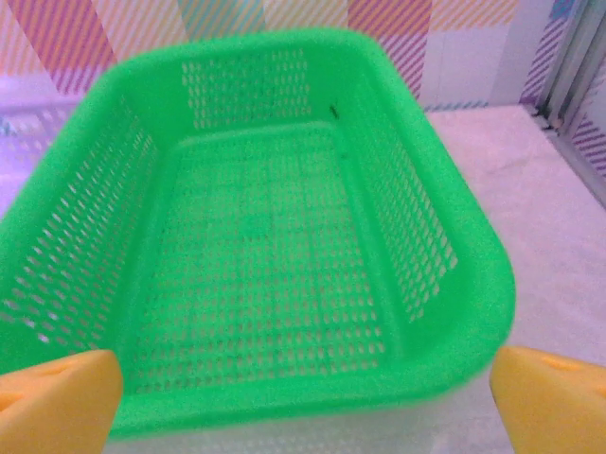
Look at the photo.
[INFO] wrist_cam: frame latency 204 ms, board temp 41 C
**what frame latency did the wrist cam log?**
The log shows a frame latency of 204 ms.

**Please estimate how far the green basket @ (473, 284) lies from point (26, 254). Reply in plain English.**
The distance separating the green basket @ (473, 284) and point (26, 254) is roughly 23.5 cm.

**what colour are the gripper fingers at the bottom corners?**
orange-yellow

**So how far is point (499, 150) from point (386, 119)? Reply in plain English.**
Straight-line distance, point (499, 150) to point (386, 119): 15.9 cm.

**Estimate how far from the lens the green basket @ (473, 284) is. Reply in plain English.**
The distance between the camera and the green basket @ (473, 284) comes out to 16.9 cm.

**How much more distant than point (26, 254) is point (386, 119)? Reply in plain English.**
How much farther point (386, 119) is than point (26, 254) from the camera: 8.6 cm.

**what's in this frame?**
An empty green plastic basket with perforated sides sits on a pale surface, with a colourful striped pattern behind it and orange-yellow gripper fingers at the lower corners.

